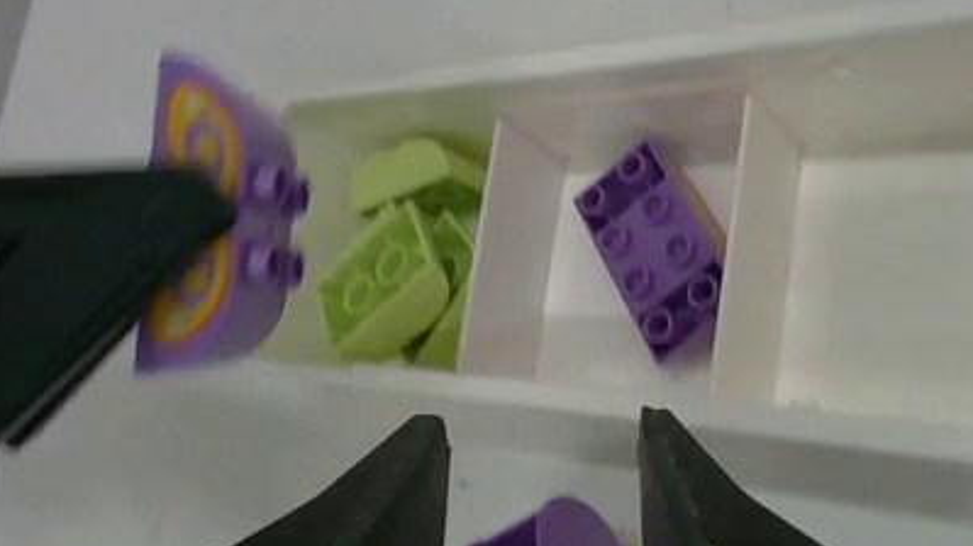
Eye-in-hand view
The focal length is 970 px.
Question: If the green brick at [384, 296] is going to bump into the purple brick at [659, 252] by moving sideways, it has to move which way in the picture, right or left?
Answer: right

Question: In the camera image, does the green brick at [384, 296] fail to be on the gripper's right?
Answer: yes

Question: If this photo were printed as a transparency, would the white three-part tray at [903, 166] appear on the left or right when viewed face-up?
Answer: right

